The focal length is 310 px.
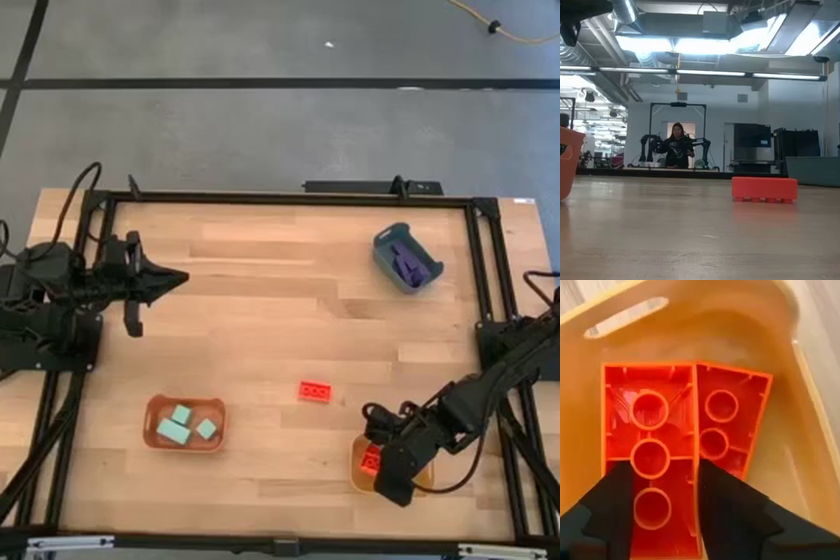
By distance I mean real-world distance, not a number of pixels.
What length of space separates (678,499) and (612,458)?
25 millimetres

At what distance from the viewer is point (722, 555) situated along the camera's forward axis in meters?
0.083

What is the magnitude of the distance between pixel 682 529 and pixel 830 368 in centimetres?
9.0

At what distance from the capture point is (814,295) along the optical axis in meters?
0.135

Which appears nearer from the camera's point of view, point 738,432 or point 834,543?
point 834,543

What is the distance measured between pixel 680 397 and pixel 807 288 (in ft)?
0.241

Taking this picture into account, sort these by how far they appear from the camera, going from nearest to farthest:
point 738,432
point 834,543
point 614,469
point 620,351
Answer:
point 834,543 → point 614,469 → point 738,432 → point 620,351

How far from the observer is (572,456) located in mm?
123

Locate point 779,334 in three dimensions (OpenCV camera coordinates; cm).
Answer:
(3.0, -3.4, 13.1)

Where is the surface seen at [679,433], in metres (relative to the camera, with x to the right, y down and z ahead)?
(-0.007, 0.004, 0.101)

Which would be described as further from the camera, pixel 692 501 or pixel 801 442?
pixel 801 442

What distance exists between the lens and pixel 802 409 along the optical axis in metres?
0.141

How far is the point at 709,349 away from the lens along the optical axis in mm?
140

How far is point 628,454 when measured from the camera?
96mm

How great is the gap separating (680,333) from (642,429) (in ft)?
0.191

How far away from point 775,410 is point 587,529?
0.342ft

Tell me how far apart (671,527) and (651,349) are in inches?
3.16

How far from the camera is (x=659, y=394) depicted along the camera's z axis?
104 millimetres

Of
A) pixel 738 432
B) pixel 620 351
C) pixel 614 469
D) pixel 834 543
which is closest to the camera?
pixel 834 543

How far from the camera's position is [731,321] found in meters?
0.130

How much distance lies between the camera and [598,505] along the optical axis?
0.223 feet

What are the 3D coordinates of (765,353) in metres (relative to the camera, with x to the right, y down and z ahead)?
(0.026, -0.028, 0.136)
